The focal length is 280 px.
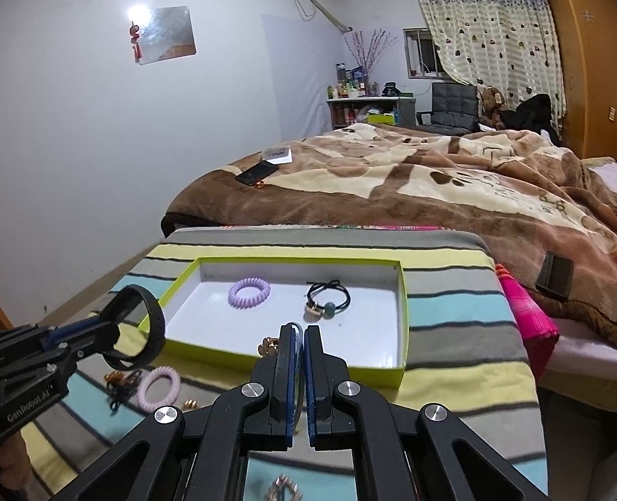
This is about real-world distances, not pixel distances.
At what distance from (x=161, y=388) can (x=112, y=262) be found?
1461 mm

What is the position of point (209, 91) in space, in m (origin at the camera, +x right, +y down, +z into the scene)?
(-0.624, -1.031, 1.500)

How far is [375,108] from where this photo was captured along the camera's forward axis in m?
2.296

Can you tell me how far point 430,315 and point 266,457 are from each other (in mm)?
215

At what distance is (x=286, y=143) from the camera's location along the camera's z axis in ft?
3.869

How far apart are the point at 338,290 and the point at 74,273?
1.554 metres

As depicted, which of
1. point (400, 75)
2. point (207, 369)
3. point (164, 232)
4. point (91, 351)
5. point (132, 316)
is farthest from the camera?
point (400, 75)

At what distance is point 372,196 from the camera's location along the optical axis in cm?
73.6

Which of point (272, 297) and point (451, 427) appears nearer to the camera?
point (451, 427)

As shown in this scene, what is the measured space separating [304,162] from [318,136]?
39.1 centimetres

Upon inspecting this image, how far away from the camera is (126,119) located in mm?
1163

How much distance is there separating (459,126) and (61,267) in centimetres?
294.7

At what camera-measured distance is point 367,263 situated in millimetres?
326

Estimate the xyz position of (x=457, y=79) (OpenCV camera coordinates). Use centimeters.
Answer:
(129.5, -148.8, 181.7)

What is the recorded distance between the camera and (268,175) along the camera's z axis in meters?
0.968

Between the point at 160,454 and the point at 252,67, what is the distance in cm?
218.1

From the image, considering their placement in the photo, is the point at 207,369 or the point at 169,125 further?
the point at 169,125

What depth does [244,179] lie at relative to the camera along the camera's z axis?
36.34 inches

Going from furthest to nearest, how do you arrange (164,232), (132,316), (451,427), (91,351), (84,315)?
1. (84,315)
2. (164,232)
3. (132,316)
4. (91,351)
5. (451,427)

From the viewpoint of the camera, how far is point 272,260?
35.5cm

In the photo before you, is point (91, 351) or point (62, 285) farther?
point (62, 285)

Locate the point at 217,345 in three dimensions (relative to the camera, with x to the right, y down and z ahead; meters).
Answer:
(-0.097, 0.102, 0.274)

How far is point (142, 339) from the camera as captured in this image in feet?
0.954
